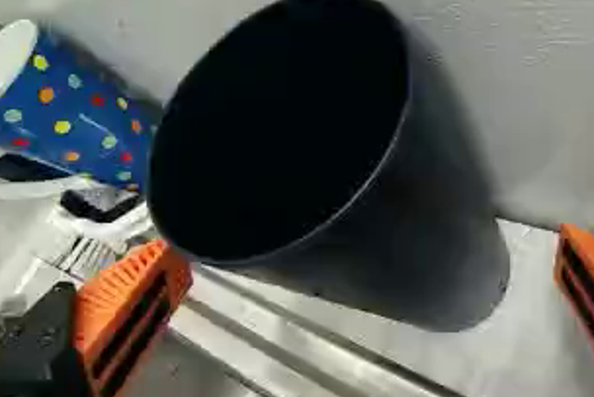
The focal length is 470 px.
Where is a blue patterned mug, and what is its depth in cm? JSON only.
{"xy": [30, 94], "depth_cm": 30.1}
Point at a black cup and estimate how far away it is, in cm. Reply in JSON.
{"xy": [313, 163], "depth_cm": 19.9}
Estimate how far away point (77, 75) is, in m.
0.330
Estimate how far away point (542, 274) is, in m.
0.235
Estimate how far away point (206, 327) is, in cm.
31.3
